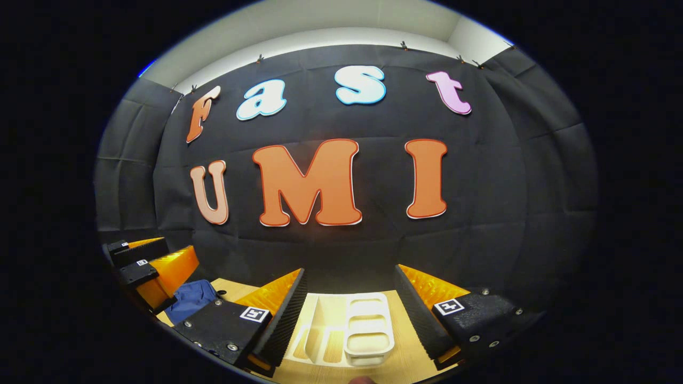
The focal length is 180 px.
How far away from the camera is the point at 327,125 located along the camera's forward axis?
50.9 cm

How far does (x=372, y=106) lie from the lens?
0.490 m

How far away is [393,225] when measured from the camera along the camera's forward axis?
1.813 ft

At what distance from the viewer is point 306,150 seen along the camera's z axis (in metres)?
0.522

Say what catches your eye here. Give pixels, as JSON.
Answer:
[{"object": "bag", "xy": [193, 298]}]

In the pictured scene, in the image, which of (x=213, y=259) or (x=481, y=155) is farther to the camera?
(x=213, y=259)

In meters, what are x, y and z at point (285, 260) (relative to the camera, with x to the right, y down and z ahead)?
(-0.227, 0.282, 0.608)

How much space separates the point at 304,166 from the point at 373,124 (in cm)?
27.0

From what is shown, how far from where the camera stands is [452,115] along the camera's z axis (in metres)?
0.467

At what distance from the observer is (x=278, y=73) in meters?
0.504

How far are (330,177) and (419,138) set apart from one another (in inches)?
12.78

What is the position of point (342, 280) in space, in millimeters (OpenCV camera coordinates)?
(-2, 385, 619)

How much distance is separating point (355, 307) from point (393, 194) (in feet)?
1.292

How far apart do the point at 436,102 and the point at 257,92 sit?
0.708m

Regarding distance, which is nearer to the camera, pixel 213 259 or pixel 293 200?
pixel 293 200

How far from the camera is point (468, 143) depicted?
1.569ft

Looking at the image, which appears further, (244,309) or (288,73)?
(288,73)

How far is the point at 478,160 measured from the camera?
1.591 ft
